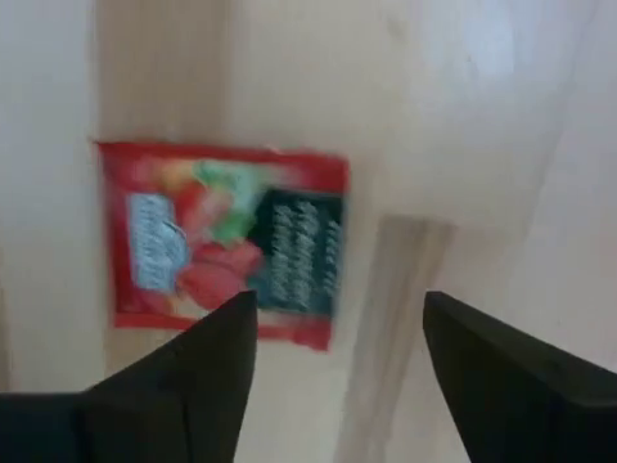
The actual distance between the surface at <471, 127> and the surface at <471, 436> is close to 0.08 metres.
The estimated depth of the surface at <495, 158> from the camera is 0.12 metres.
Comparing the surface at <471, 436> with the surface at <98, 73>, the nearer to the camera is the surface at <471, 436>.
